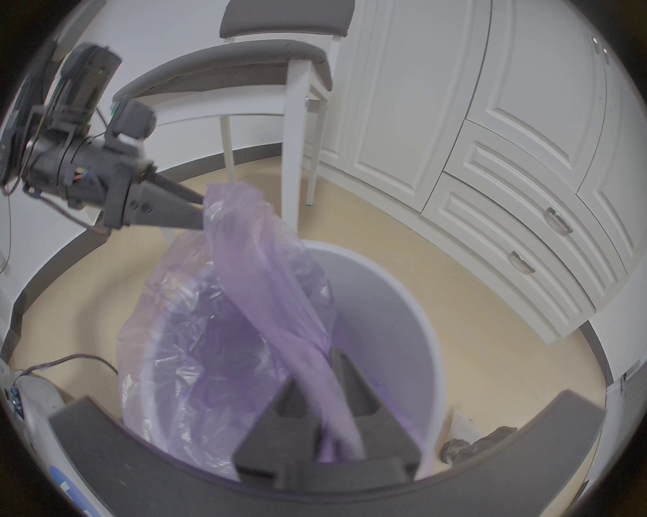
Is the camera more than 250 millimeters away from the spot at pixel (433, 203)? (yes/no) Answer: yes
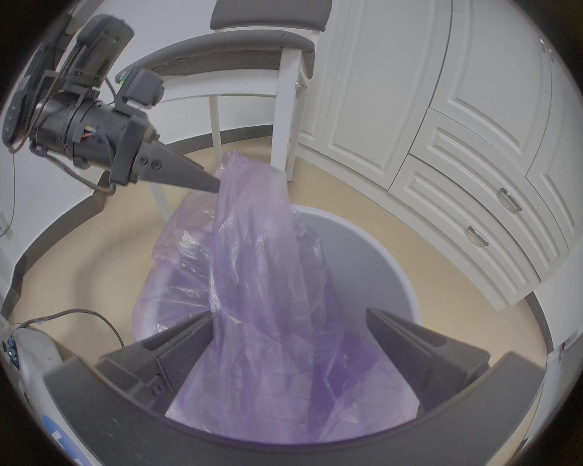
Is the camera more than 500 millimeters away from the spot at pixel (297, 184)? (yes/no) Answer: yes
